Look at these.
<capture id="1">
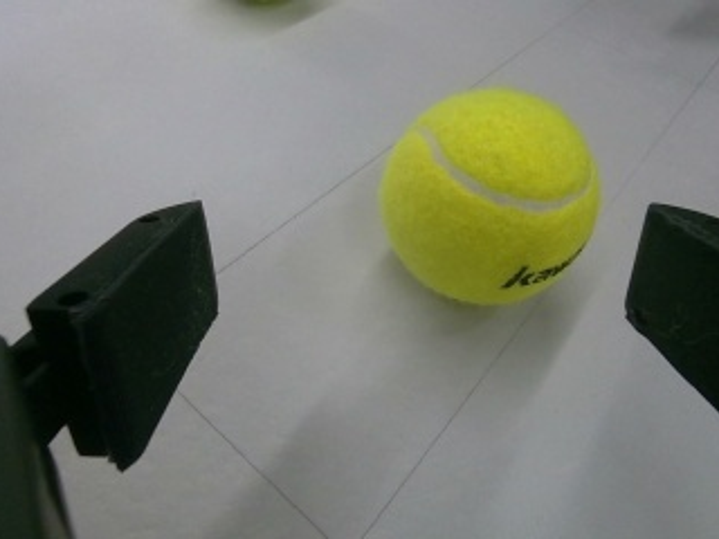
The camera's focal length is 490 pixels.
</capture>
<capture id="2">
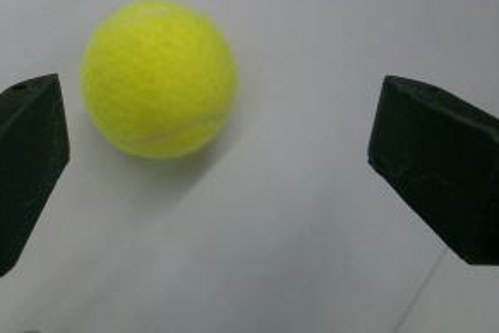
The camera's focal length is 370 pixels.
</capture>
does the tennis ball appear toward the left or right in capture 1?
Right
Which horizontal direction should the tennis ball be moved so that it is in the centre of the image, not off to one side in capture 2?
Right
